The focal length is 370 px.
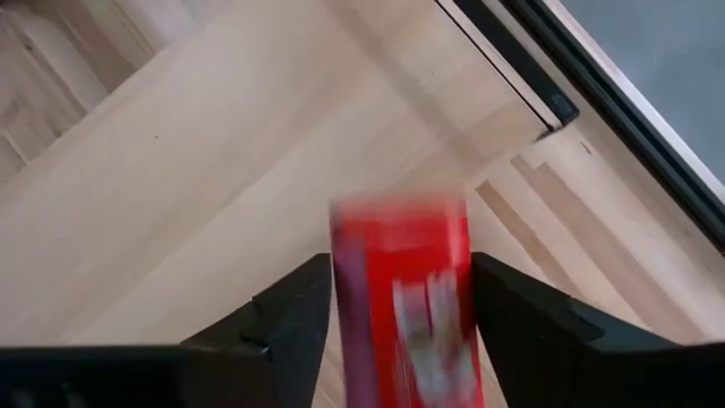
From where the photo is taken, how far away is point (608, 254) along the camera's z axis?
351mm

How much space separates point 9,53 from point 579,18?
60.6cm

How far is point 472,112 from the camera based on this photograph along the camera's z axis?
0.219 meters

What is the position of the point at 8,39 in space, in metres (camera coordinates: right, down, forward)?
(-0.396, -0.181, 0.399)

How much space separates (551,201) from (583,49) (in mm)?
145

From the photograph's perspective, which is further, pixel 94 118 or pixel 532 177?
pixel 532 177

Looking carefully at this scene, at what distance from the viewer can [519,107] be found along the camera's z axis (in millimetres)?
218

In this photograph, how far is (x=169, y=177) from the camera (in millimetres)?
231

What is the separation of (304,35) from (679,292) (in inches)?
15.83

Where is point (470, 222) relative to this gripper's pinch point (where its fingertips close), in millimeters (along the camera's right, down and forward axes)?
(88, -1, 251)

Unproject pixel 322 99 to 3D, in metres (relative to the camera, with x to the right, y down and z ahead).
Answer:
(-0.030, -0.065, 0.226)

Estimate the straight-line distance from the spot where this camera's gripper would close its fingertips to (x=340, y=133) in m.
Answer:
0.134

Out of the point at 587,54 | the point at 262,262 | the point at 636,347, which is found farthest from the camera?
the point at 587,54

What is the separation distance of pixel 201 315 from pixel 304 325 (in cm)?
18.2

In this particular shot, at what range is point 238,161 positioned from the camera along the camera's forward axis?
229 millimetres

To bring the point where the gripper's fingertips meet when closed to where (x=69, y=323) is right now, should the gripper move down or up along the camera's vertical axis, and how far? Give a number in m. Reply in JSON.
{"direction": "down", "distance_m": 0.058}

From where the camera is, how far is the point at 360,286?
0.092 metres

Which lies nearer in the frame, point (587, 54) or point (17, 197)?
point (17, 197)

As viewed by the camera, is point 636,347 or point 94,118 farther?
point 94,118

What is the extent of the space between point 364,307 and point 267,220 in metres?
0.149

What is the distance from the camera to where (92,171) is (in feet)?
0.769

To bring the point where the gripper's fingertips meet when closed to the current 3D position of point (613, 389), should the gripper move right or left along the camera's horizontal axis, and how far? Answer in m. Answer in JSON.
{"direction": "right", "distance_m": 0.024}

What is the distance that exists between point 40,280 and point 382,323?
0.857ft

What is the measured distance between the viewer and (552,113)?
216 mm

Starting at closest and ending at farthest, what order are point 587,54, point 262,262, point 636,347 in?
point 636,347 → point 262,262 → point 587,54

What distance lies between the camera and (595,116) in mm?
356

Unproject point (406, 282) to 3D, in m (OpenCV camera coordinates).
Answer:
(0.009, 0.019, 0.090)
